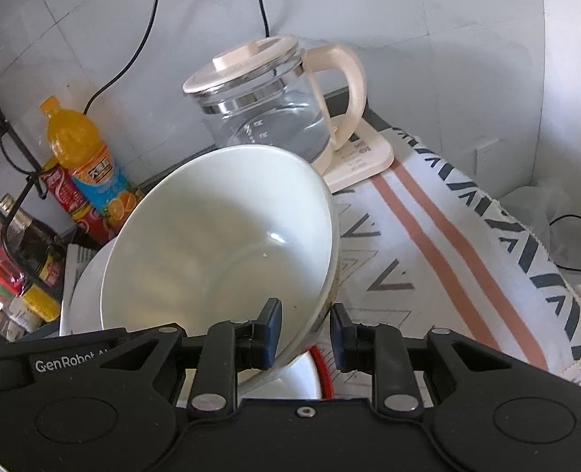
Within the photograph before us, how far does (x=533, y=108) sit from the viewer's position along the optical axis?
668mm

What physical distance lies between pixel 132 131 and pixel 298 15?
1.100 feet

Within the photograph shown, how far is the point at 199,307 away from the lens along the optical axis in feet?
0.656

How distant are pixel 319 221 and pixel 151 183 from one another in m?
0.477

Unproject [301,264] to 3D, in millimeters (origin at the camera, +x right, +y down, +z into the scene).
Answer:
(7, 16, 188)

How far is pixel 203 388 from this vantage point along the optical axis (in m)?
0.062

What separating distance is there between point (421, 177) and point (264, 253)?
10.75 inches

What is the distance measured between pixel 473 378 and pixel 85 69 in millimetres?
580

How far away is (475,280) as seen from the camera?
0.909ft

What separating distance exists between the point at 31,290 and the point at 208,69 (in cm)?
42.5

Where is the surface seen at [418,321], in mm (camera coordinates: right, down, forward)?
(117, 79, 277)

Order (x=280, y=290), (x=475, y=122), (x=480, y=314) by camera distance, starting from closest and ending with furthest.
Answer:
1. (x=280, y=290)
2. (x=480, y=314)
3. (x=475, y=122)

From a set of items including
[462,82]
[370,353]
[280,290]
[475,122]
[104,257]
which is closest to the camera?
[370,353]

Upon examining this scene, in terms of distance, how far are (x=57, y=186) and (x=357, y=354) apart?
0.560 meters

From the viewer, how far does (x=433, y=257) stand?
0.310m

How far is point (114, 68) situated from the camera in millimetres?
414

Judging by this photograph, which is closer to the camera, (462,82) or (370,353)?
(370,353)

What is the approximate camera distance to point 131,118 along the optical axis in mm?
480

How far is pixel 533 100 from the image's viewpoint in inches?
25.56

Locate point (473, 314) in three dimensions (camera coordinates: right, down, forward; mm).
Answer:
(165, 72, 259)

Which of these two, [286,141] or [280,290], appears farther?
[286,141]

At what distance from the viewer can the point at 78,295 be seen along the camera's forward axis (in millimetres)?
432

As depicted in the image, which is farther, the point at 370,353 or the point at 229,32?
the point at 229,32
